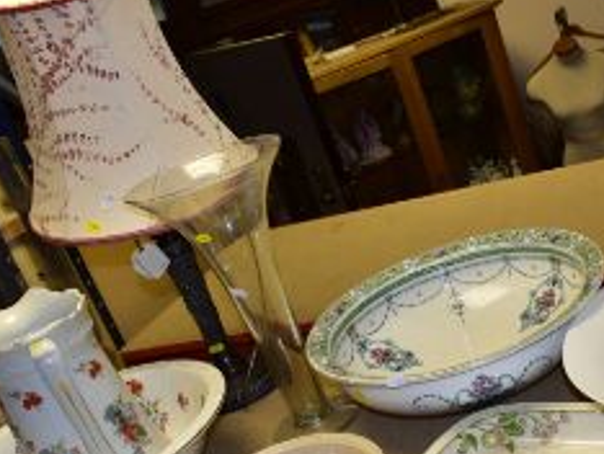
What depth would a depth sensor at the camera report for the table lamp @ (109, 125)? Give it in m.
1.64m
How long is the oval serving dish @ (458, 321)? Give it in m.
0.35m
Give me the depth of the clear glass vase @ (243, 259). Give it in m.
1.65m
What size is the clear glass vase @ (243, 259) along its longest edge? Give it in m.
0.34m
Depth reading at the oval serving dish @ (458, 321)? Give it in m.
1.70m
